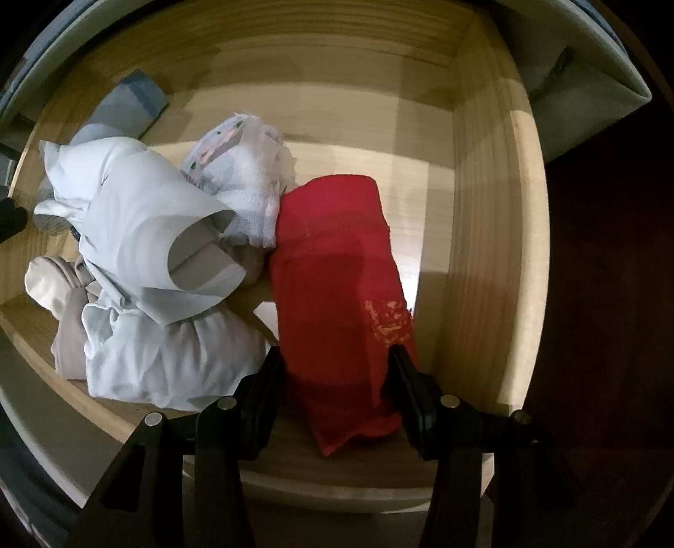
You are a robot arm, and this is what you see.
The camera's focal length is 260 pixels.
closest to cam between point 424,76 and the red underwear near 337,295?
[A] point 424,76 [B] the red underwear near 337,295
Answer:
[B] the red underwear near 337,295
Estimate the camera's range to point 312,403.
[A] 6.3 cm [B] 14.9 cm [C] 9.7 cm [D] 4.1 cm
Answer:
[C] 9.7 cm
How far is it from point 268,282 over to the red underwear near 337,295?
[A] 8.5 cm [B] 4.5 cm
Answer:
[B] 4.5 cm
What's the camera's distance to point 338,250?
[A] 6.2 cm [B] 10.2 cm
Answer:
[B] 10.2 cm
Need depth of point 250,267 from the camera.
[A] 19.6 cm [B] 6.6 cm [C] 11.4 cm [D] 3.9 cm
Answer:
[C] 11.4 cm
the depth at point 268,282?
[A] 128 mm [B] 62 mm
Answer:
[A] 128 mm
